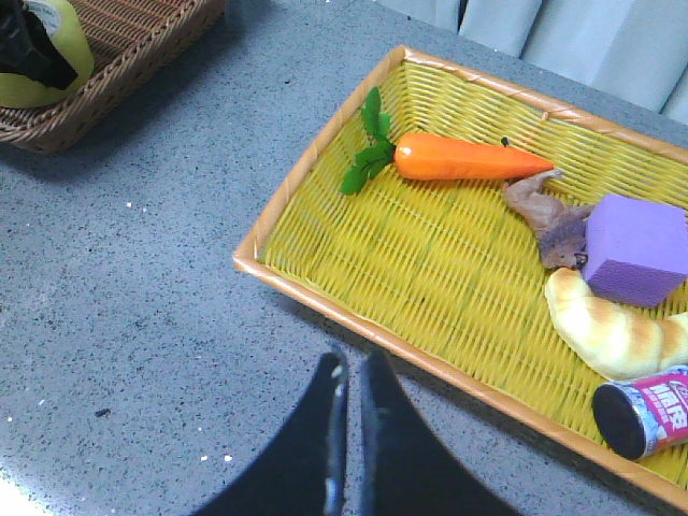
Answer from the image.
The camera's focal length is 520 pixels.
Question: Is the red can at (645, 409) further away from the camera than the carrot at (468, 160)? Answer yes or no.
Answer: No.

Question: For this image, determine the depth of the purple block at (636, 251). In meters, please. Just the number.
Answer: 0.385

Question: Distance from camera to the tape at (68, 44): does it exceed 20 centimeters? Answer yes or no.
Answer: Yes.

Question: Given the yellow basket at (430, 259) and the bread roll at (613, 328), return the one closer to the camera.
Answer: bread roll

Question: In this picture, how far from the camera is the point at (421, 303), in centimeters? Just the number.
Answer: 41.2

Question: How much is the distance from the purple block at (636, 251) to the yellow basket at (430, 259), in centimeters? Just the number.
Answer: 15.1

